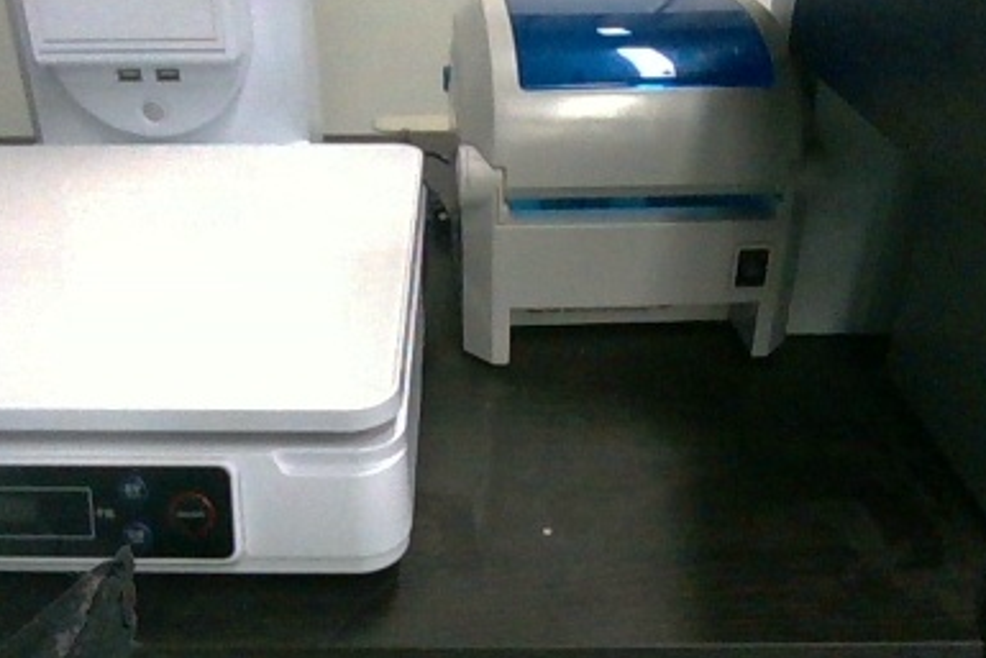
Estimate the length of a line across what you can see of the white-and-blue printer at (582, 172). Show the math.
True span: about 16.4 cm
Endpoints: (457, 176), (795, 166)
Span in pixels = sqrt((795 - 457)^2 + (176 - 166)^2) = 338 px
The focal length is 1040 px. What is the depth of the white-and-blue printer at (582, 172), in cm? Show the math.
Depth = focal length * true span / span in pixels = 1040 * 16.4 / 338 = 50.5 cm
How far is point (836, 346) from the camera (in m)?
0.569
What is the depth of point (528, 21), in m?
0.525
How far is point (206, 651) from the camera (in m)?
0.381
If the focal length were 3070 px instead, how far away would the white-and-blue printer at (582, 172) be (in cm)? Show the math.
Depth = focal length * true span / span in pixels = 3070 * 16.4 / 338 = 149.0 cm
